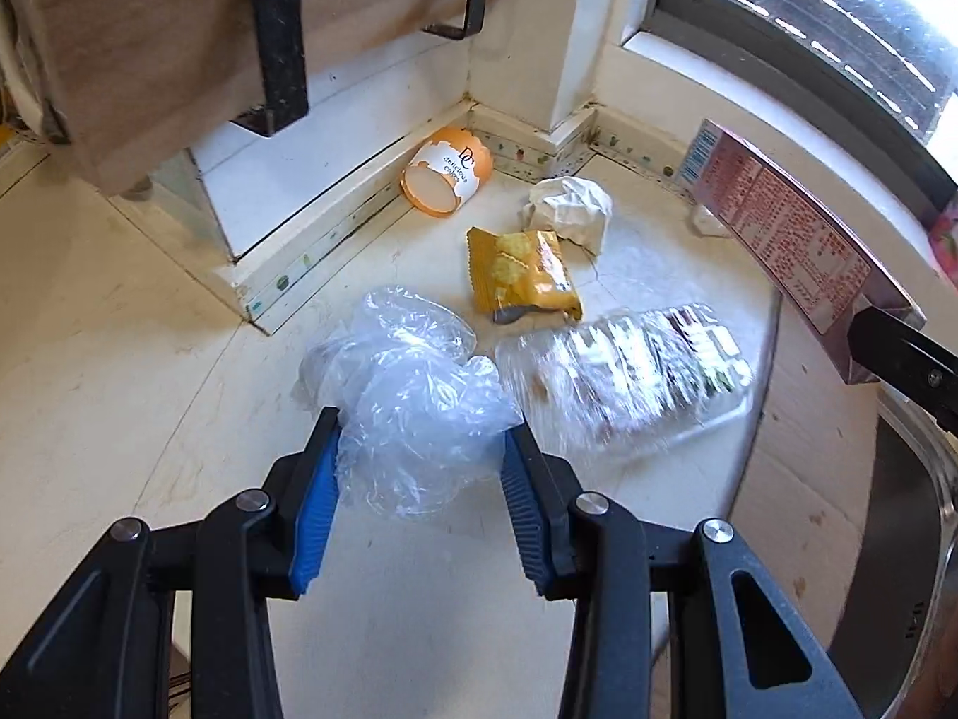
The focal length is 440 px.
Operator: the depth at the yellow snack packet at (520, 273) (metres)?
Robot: About 0.252 m.
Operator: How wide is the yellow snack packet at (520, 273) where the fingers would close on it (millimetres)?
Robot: That'd be about 63 mm.
